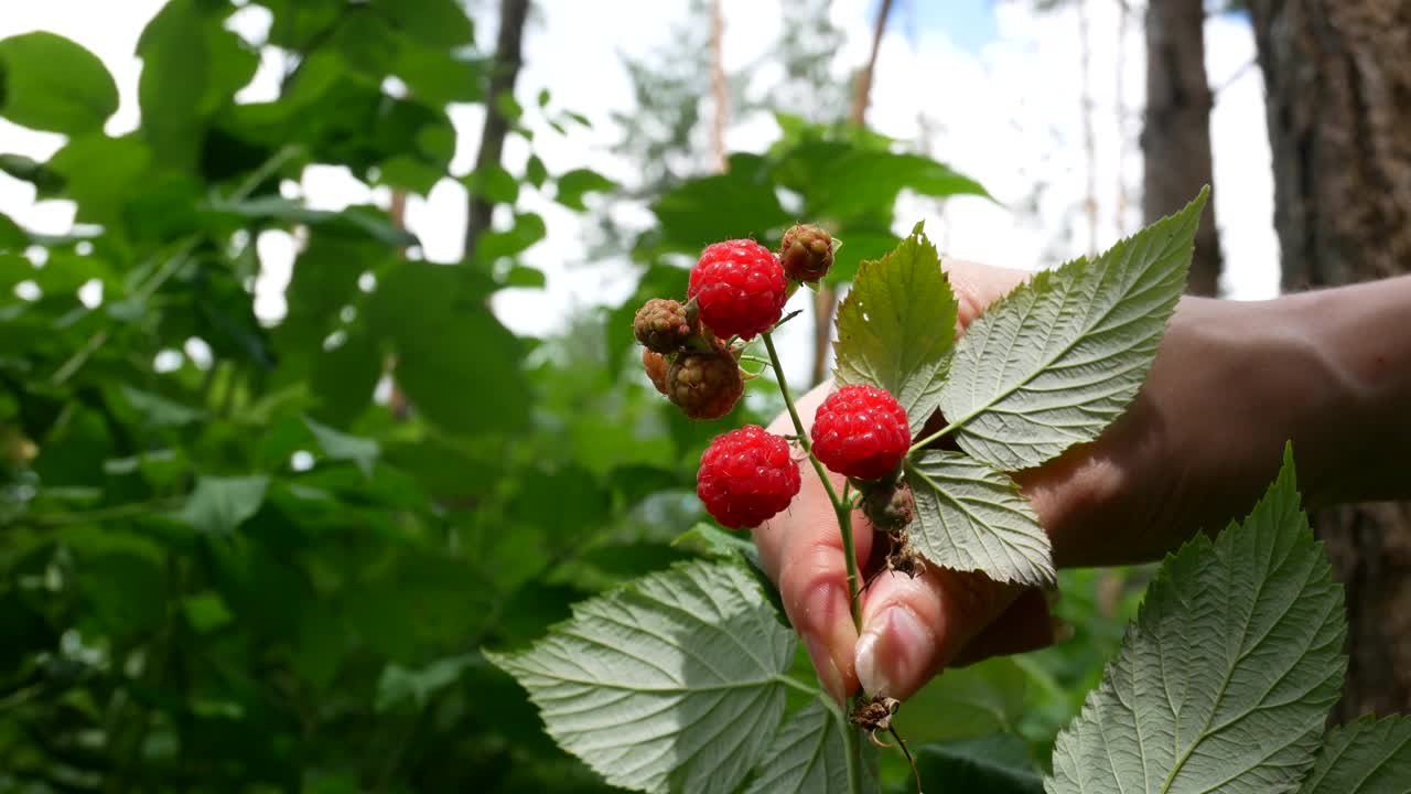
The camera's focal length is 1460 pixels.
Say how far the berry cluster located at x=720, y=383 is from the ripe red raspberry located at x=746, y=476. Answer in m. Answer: Around 0.015 m.
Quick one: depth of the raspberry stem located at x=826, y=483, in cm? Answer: 21.9 cm from the camera.
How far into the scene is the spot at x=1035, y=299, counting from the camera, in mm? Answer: Its depth is about 227 mm.
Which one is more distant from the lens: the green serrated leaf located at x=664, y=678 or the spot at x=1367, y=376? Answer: Farther: the spot at x=1367, y=376
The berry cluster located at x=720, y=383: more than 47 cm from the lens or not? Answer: Nope.
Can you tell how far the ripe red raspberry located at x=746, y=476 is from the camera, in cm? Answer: Estimated at 22.0 cm.
